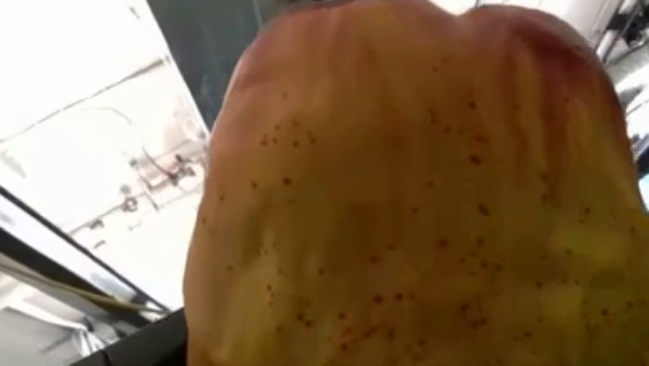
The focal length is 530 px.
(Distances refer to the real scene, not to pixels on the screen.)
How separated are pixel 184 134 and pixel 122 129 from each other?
0.34 metres

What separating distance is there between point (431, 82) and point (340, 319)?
0.03m

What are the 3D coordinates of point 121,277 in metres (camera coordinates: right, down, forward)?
(-0.786, 0.370, 2.117)

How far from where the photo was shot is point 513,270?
0.206 ft

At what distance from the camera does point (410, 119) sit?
0.07m

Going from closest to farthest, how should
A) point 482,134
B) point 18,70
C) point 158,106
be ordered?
point 482,134
point 18,70
point 158,106

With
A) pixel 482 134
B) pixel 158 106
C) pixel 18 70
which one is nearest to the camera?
pixel 482 134

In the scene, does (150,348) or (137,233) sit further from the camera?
(137,233)

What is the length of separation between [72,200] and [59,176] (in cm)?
20.8

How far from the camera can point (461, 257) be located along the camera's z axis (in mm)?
63

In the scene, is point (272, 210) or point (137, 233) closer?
point (272, 210)

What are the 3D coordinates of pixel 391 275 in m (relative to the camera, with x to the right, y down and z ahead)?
(0.008, 0.011, 0.064)

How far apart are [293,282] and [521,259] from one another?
28 millimetres

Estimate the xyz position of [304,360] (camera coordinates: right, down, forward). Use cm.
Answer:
(-0.2, 2.2, 6.4)

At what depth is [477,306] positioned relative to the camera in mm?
62

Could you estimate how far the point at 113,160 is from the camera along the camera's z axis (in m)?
2.84

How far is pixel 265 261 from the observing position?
67 mm

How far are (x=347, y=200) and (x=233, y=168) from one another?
0.02 m

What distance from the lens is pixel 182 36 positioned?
1.92m

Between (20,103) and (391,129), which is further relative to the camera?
(20,103)

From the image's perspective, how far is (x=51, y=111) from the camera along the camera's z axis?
7.967 feet

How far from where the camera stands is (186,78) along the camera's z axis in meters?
2.10
